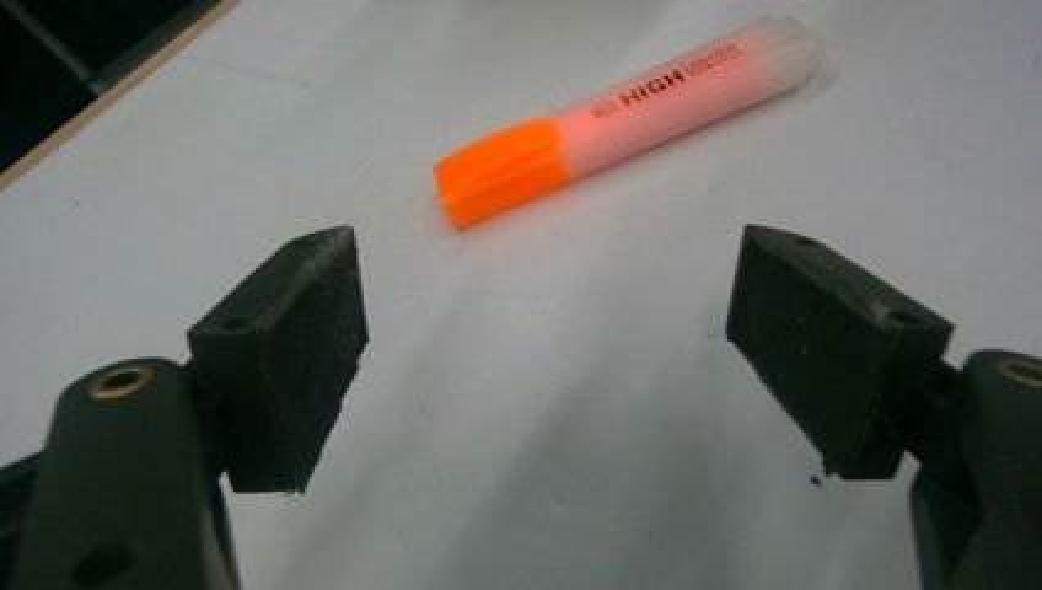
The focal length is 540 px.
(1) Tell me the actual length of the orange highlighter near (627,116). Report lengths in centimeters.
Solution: Roughly 12.0 cm.
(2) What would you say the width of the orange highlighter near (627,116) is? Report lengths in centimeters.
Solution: 2.3 cm wide.
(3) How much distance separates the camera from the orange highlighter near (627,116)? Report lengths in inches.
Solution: Maybe 6.2 in.
